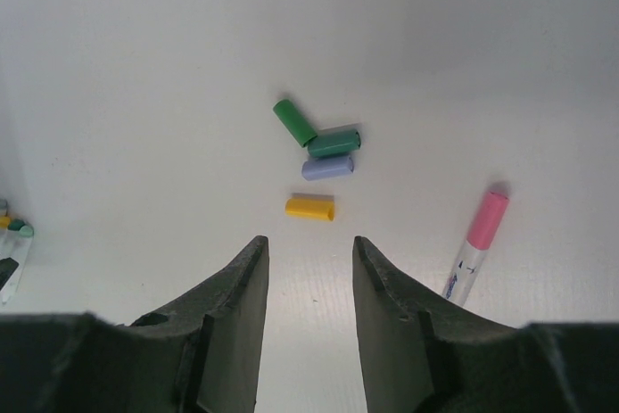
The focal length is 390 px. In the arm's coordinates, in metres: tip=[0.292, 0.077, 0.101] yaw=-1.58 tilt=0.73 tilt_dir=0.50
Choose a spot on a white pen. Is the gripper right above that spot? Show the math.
White pen: at (489, 216)
Spot straight below the gripper: (372, 189)
Gap right in the picture ≈ 0.065 m
Gap up in the picture ≈ -0.005 m
Picture right, in the arm's axes = (cos(yaw), sin(yaw)) = (cos(-1.58), sin(-1.58)) = (-0.009, -1.000)
Picture up, in the arm's axes = (-sin(yaw), cos(yaw)) = (1.000, -0.009)
Move = gap right × picture right + gap up × picture up = 0.065 × (-0.009, -1.000) + (-0.005) × (1.000, -0.009) = (-0.006, -0.065) m
Goal = tip + move = (0.292, 0.077) + (-0.006, -0.065) = (0.286, 0.012) m
Distance to move = √((-0.006)² + (-0.065)²) = 0.065 m
Lined up (within 0.02 m)? 0.065 ≥ 0.02, so no
